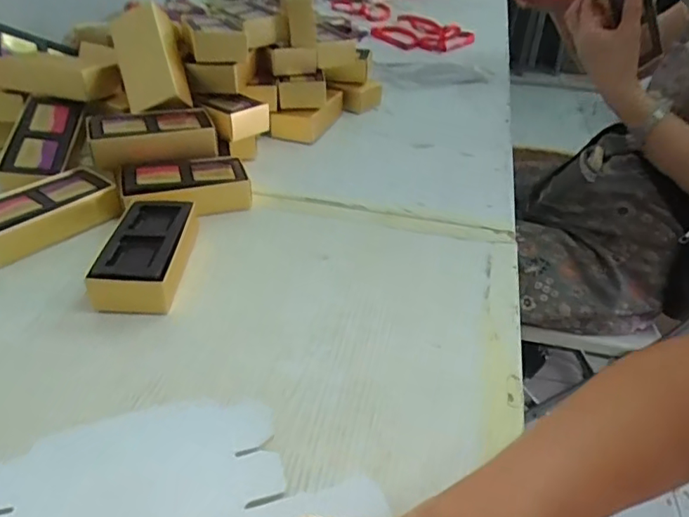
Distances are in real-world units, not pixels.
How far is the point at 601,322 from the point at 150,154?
67.7 centimetres

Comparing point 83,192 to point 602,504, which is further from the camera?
point 83,192

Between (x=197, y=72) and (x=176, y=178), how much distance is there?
144 millimetres

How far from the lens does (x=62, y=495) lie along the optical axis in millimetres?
283

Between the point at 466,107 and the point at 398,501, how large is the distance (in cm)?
61.0

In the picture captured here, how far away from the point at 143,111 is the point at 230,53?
0.117 meters

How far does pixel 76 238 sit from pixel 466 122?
1.612 ft

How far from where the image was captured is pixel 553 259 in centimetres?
82.1

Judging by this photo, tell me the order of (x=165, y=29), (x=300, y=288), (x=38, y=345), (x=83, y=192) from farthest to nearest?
(x=165, y=29), (x=83, y=192), (x=300, y=288), (x=38, y=345)

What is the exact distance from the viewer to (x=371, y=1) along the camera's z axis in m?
1.364

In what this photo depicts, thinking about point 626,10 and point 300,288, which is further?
point 626,10

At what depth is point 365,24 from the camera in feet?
3.874

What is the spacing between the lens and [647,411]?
292 millimetres

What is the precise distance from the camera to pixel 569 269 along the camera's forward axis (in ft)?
2.677

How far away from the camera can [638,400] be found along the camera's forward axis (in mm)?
296

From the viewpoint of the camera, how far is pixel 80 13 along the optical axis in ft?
4.376

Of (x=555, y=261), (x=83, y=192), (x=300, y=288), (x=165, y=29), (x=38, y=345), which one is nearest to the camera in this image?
(x=38, y=345)

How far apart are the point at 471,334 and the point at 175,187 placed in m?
0.295

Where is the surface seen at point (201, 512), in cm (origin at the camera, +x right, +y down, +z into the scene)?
(-7.3, 12.9, 28.1)

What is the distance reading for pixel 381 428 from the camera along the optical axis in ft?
1.092

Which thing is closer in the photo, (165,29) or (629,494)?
(629,494)

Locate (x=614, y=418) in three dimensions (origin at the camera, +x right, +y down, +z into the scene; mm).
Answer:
(143, 84, 291)

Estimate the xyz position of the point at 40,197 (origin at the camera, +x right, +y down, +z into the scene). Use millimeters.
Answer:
(-266, -53, 482)
